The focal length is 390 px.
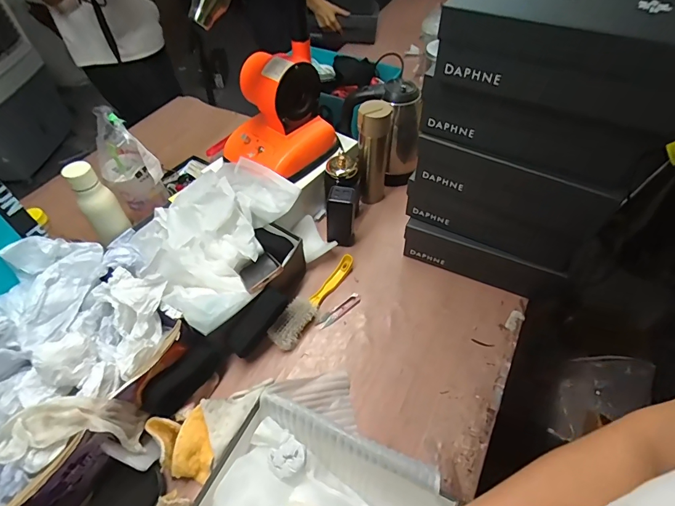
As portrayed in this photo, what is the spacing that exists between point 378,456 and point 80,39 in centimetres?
152.5

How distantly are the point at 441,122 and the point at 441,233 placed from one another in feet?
0.734

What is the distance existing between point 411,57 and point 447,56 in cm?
101.1

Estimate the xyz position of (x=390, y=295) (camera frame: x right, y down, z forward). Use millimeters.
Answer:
(106, 84, 786)

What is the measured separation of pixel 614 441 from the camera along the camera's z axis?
0.320 meters

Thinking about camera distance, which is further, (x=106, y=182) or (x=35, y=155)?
(x=35, y=155)

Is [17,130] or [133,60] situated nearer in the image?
[133,60]

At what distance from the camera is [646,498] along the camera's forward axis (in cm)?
22.8

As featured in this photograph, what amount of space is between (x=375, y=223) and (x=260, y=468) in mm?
563

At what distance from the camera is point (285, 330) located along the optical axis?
708 mm

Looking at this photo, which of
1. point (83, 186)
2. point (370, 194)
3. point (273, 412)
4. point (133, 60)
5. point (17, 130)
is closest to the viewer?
point (273, 412)

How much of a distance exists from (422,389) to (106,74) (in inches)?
57.22

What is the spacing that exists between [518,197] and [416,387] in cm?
34.8

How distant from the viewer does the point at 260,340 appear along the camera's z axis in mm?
712

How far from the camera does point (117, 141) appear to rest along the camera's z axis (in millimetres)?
709

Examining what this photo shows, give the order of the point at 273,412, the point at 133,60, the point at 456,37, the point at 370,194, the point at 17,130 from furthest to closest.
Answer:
the point at 17,130 → the point at 133,60 → the point at 370,194 → the point at 273,412 → the point at 456,37

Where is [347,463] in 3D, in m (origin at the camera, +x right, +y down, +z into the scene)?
(0.013, 0.291, 0.545)

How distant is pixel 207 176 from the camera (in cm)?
77.0

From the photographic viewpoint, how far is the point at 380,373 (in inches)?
26.89

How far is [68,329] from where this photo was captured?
0.593 meters

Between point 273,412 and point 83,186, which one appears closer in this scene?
point 273,412

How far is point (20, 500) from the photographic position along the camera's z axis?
0.463 meters

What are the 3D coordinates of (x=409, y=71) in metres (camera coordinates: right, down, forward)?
(0.256, -0.643, 1.390)
